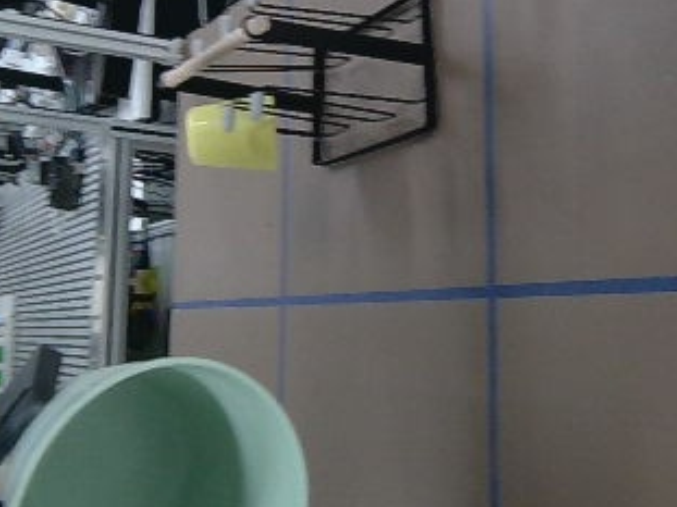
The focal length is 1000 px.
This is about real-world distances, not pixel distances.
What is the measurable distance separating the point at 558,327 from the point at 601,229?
83mm

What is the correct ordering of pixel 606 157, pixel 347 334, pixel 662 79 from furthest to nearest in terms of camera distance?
1. pixel 347 334
2. pixel 606 157
3. pixel 662 79

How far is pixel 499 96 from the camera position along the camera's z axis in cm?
80.1

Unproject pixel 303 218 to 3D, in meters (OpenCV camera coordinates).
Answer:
(-0.039, -0.039, 1.120)

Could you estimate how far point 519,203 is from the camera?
2.536 feet

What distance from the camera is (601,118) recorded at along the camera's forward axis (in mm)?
693

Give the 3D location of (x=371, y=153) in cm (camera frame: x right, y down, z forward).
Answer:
(3.2, -9.9, 98.9)

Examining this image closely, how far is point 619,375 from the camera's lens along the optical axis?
670 millimetres

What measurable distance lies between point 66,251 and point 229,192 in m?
1.067

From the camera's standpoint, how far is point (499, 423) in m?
0.785

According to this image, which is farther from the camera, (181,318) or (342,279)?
(181,318)

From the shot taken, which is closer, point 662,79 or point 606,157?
point 662,79

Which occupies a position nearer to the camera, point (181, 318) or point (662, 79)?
point (662, 79)

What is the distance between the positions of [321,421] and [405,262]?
0.753 ft

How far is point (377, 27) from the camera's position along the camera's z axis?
97.0 cm

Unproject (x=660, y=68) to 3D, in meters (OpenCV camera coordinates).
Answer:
(0.211, -0.121, 0.646)

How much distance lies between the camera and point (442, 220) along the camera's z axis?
869mm

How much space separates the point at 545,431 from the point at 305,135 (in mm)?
435

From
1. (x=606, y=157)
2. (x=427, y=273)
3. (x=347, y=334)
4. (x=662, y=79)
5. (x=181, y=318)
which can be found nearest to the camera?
(x=662, y=79)

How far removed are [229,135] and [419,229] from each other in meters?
0.206

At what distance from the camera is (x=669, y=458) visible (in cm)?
62.9

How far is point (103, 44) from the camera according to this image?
145.5cm

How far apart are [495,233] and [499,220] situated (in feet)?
0.039
